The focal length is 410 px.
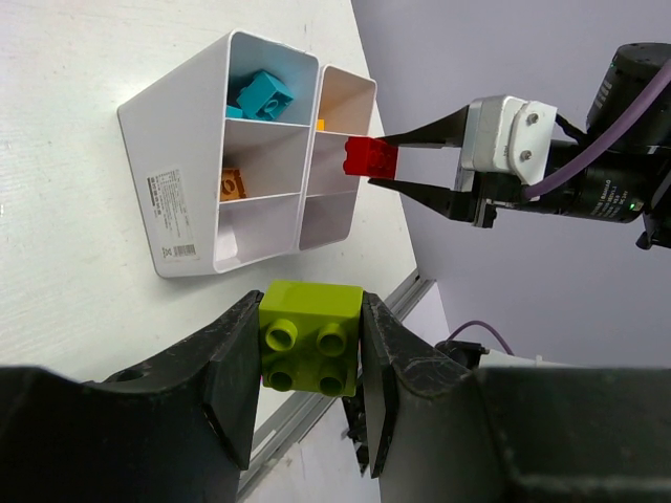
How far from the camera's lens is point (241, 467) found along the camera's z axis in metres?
0.10

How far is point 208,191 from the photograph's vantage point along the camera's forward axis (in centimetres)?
27.7

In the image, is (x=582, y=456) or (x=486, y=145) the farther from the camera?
(x=486, y=145)

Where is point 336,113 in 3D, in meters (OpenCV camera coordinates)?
(0.009, -0.147, 0.425)

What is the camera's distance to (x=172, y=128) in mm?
284

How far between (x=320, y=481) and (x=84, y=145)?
415 millimetres

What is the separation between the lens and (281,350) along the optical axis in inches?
4.96

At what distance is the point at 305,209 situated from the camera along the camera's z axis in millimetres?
466

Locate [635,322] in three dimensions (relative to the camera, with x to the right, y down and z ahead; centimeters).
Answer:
(51.2, 11.1, 67.6)

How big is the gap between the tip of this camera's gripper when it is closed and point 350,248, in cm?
43.6

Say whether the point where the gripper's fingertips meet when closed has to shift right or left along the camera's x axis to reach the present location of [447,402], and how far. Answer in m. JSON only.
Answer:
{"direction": "right", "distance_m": 0.018}

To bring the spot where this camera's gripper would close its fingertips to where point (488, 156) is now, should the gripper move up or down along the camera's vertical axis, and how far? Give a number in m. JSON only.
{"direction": "up", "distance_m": 0.072}

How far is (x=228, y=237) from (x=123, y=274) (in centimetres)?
10.8

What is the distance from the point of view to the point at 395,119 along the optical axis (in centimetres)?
75.7

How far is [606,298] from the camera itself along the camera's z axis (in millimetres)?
685

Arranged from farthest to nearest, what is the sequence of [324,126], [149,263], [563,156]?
[324,126], [149,263], [563,156]

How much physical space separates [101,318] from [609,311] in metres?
0.76

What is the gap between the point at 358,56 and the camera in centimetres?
66.5

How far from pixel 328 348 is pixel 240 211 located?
0.29 metres

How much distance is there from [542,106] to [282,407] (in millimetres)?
363

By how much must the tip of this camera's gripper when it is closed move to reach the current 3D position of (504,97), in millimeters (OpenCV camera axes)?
(101, -101, 70)

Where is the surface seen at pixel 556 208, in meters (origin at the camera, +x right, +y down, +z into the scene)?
(0.170, -0.035, 0.303)

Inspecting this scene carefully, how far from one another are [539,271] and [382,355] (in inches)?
28.92

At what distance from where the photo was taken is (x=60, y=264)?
27.5 centimetres

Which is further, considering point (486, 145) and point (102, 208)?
point (102, 208)

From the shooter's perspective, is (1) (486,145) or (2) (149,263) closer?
(1) (486,145)

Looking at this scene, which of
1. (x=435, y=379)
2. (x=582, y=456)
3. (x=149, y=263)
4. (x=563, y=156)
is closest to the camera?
(x=582, y=456)
